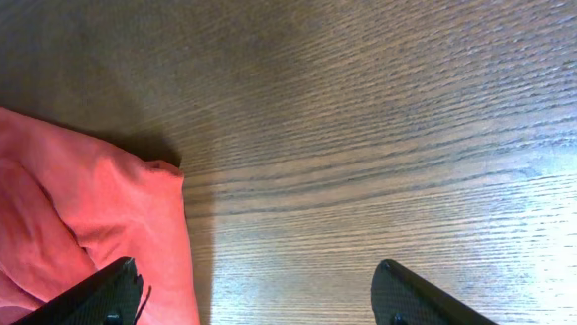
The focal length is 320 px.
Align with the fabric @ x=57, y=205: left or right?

Left

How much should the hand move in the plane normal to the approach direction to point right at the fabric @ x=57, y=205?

Left: 12.9 centimetres, down: 4.4 centimetres

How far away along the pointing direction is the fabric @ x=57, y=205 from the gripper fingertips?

10.3 centimetres

